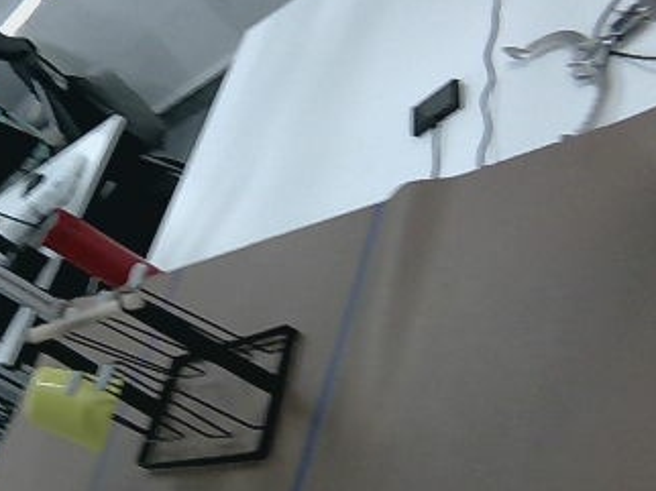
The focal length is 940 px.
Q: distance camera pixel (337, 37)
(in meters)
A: Pixel (337, 37) sits about 1.50 meters away.
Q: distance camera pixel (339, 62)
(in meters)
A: Pixel (339, 62) sits about 1.45 meters away.
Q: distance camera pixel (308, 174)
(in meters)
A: Pixel (308, 174) sits about 1.33 meters away.
